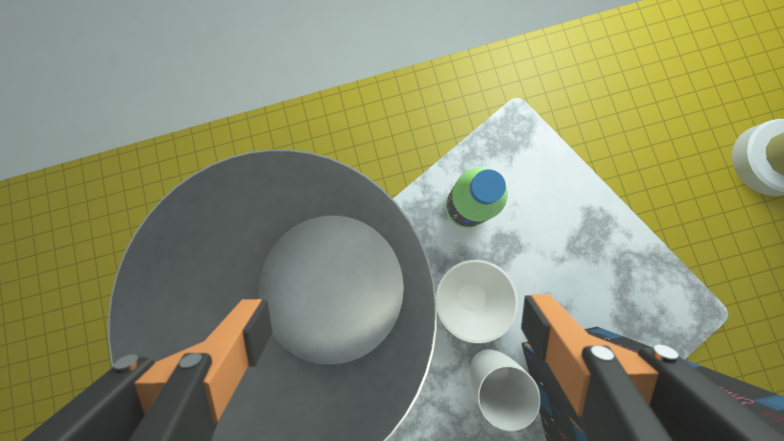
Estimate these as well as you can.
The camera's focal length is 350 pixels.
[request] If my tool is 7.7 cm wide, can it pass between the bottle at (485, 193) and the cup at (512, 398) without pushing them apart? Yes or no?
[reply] yes
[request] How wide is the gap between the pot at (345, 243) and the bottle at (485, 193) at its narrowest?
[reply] 6.0 cm
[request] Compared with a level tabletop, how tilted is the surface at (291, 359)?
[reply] 74 deg
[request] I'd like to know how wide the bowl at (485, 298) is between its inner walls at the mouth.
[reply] 8.5 cm
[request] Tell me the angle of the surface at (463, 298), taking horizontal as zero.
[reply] 2 deg
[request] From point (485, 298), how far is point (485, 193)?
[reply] 16.4 cm
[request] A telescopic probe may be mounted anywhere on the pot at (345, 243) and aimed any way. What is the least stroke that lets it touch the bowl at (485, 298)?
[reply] 2.7 cm
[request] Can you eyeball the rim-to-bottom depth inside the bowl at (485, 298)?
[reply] 3.3 cm
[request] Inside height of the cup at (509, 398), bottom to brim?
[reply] 8.3 cm
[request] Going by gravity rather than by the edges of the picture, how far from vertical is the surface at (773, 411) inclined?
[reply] 0 deg
